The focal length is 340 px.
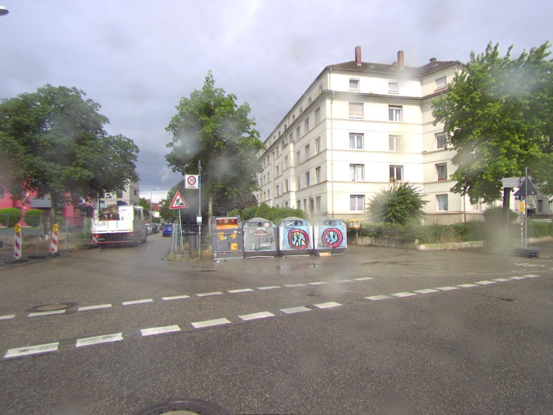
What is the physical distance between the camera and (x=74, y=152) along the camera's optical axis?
67.3 ft

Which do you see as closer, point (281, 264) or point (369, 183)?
point (281, 264)

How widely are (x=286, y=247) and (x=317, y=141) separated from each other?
82.1 ft

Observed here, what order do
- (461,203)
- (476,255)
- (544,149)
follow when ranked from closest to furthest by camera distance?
(476,255) < (544,149) < (461,203)

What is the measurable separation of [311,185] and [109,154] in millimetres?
21048

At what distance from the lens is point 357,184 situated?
113ft

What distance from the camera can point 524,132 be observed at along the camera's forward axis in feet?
57.4

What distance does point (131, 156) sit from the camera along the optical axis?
23654 millimetres

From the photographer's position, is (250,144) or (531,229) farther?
(531,229)

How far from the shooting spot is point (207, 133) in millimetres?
14583

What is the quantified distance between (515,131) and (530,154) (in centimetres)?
138

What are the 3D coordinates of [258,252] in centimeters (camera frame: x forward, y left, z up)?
(1435, 80, -183)

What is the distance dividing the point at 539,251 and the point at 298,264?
426 inches

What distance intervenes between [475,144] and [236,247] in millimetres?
14225

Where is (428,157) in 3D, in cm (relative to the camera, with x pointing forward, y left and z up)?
(3564, -1560, 496)

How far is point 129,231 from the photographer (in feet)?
75.2

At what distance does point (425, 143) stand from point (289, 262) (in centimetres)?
2753

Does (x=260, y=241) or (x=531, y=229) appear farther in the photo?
(x=531, y=229)

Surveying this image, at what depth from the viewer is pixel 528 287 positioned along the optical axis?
7177 millimetres

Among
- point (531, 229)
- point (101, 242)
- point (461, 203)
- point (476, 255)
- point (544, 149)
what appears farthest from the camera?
point (461, 203)

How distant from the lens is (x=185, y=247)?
20.0m

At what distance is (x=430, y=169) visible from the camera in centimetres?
3541

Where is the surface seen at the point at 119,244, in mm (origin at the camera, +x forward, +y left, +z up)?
(22897, 10723, -2440)
